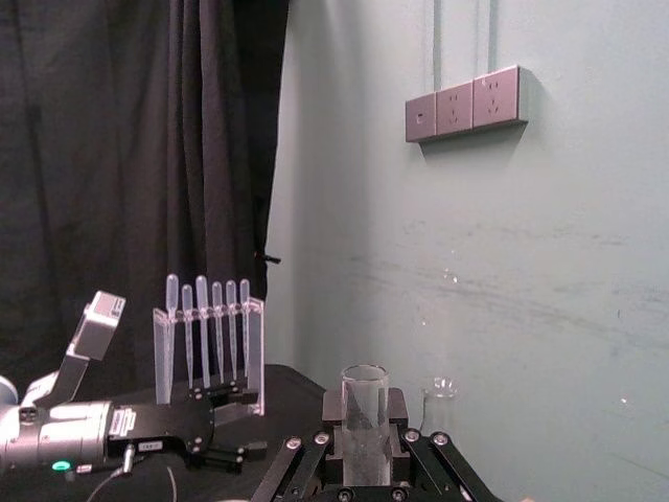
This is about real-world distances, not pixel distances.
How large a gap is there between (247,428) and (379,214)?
57.7 centimetres

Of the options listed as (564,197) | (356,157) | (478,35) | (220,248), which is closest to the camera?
(564,197)

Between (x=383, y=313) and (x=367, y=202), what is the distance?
0.279 meters

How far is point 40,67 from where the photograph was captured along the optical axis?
39.30 inches

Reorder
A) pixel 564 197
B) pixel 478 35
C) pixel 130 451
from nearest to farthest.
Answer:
1. pixel 130 451
2. pixel 564 197
3. pixel 478 35

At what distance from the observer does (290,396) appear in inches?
28.85

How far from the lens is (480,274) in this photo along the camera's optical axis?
2.552ft

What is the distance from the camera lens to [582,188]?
24.39 inches

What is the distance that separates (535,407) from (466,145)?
19.18 inches

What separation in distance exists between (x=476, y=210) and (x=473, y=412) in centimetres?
39.8

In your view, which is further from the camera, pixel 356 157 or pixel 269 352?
pixel 269 352

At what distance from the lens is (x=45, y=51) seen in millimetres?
999

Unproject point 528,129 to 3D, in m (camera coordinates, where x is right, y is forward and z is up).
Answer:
(0.316, 0.683, 0.215)

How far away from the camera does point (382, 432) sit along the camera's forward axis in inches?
5.73

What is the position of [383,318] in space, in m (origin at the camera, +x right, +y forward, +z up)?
(0.109, 1.017, -0.150)

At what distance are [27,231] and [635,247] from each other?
1.285 meters

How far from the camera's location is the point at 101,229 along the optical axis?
1092 millimetres

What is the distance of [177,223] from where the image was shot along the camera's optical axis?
40.21 inches

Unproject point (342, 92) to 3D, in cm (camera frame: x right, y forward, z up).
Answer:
(1.0, 109.5, 44.1)

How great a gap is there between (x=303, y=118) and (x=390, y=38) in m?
0.405

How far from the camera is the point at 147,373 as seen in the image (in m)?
1.167

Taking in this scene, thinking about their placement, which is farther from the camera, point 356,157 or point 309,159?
point 309,159
